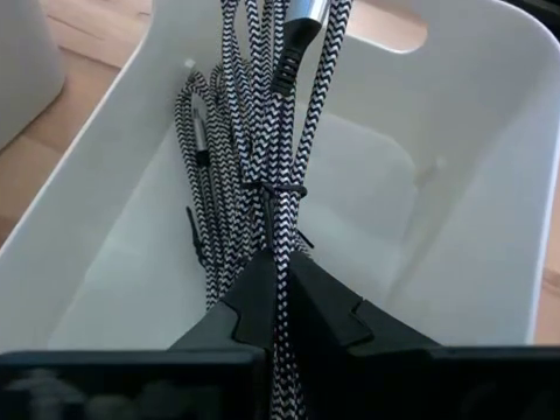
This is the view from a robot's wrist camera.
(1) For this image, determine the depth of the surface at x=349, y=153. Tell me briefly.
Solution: Maybe 190 mm.
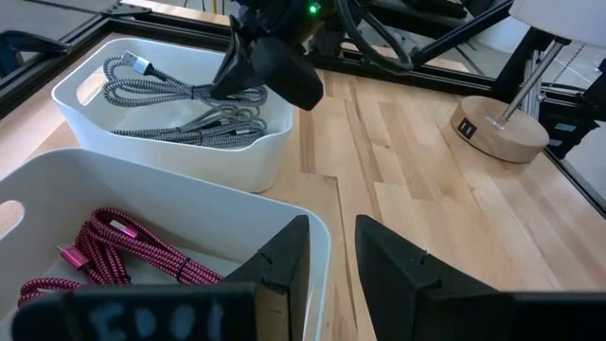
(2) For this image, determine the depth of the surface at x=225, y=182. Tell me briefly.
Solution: Maybe 299 mm.
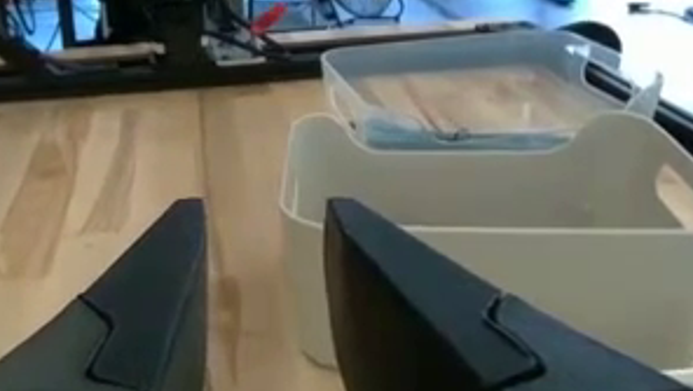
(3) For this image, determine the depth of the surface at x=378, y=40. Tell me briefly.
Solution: Maybe 820 mm.
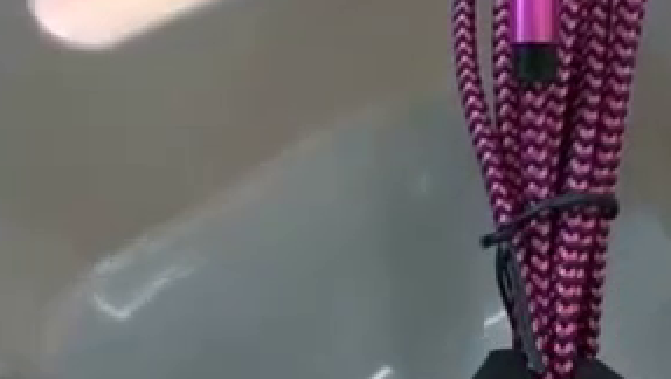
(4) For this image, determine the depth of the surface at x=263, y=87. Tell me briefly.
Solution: Maybe 188 mm.
